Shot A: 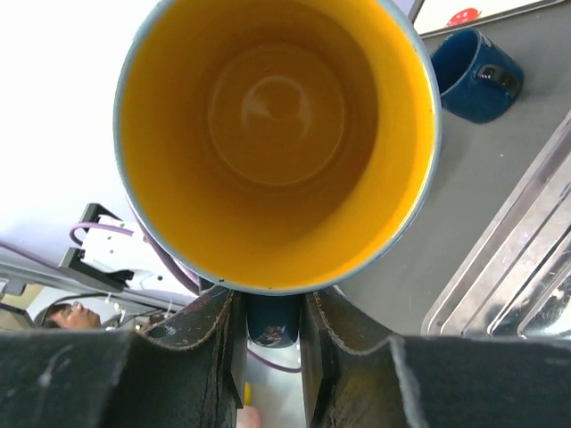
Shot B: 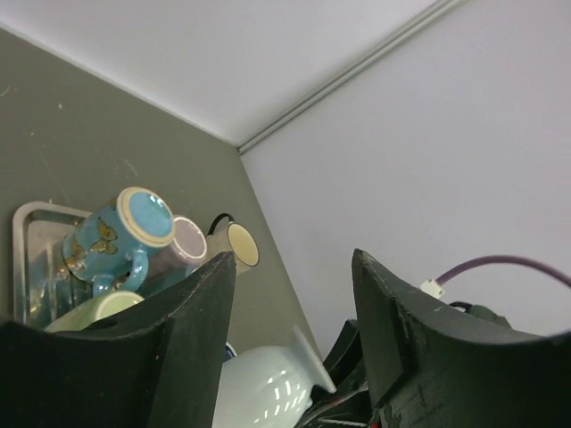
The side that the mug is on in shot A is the right.
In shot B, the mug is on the left.
